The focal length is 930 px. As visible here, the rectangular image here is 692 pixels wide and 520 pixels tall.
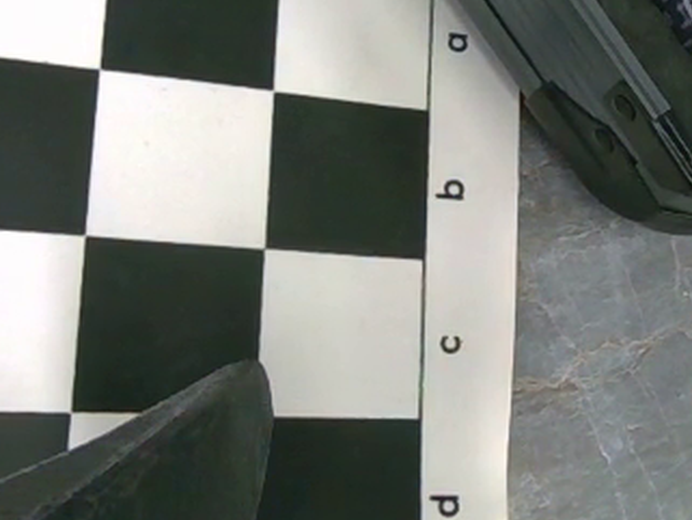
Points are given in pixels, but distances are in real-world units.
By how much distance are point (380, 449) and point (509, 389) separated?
34 mm

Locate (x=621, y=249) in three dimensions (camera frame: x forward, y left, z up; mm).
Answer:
(232, -71, 3)

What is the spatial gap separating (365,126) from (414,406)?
0.067m

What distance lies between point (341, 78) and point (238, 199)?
3.8 cm

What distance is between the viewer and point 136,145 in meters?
0.218

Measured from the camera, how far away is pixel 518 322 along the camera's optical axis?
0.737 ft

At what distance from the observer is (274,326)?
215mm

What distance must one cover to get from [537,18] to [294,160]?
65 mm

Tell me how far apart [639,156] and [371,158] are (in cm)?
6.6

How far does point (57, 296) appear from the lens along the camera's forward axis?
21.0 centimetres

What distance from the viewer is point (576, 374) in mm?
225

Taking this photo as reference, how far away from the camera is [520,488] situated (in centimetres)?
21.8

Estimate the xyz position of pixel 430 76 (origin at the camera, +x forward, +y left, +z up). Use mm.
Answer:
(230, -21, 45)

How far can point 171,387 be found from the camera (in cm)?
21.0

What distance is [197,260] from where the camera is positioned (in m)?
0.215

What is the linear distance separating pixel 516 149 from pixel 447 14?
0.125 feet

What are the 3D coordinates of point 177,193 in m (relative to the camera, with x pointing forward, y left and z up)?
(0.217, 0.035, 0.015)

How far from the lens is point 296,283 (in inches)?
8.56
